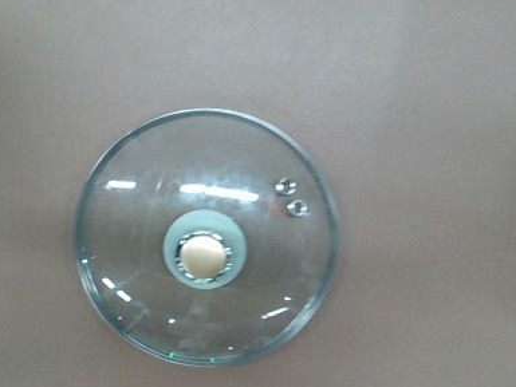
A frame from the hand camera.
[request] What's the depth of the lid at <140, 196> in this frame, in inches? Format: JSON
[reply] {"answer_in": 18.4}
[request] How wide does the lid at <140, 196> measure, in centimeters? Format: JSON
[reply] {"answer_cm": 23.9}
